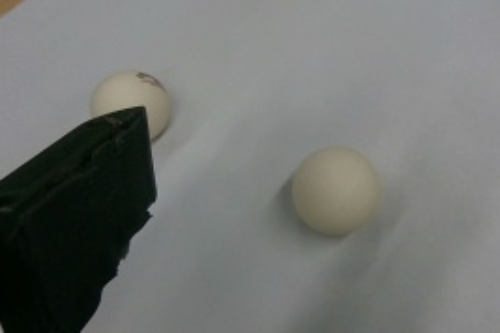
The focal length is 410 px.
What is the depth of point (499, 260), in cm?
18.4
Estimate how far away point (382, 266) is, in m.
0.186
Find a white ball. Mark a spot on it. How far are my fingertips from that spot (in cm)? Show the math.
Where the fingertips would meet: pixel (351, 132), depth ~ 11.2 cm
White ball: pixel (336, 180), depth ~ 16.9 cm
Ahead = object depth - fingertip depth = 16.9 - 11.2 = 5.7 cm
Right of the fingertips ~ -0.1 cm
Down from the fingertips ~ 2.4 cm
Straight-line distance = sqrt(ahead**2 + right**2 + down**2) = sqrt(5.7**2 + (-0.1)**2 + 2.4**2) = 6.2 cm
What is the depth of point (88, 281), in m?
0.066
